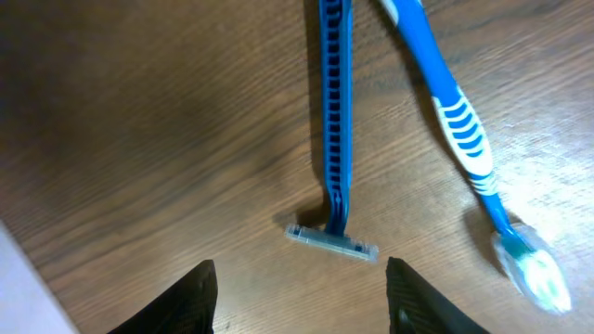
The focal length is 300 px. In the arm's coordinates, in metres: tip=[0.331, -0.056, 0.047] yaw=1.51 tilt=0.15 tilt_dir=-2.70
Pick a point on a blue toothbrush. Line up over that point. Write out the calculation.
Blue toothbrush: at (529, 263)
Spot straight below the gripper: (303, 203)
Error right in the picture ≈ 0.097 m
Error up in the picture ≈ -0.015 m
Picture right, in the arm's axes = (cos(yaw), sin(yaw)) = (cos(1.51), sin(1.51)) = (0.061, 0.998)
Picture up, in the arm's axes = (-sin(yaw), cos(yaw)) = (-0.998, 0.061)
Move = error right · picture right + error up · picture up = 0.097 · (0.061, 0.998) + (-0.015) · (-0.998, 0.061) = (0.021, 0.096) m
Target = tip + move = (0.331, -0.056) + (0.021, 0.096) = (0.352, 0.040) m
Length of the move = √(0.021² + 0.096²) = 0.098 m
Lined up before the move (within 0.02 m)? 0.098 ≥ 0.02, so no
